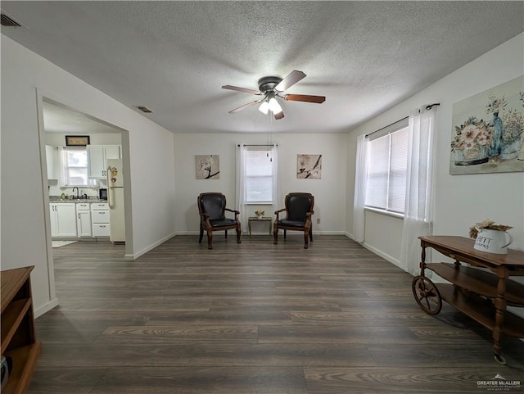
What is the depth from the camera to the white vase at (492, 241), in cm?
142.4
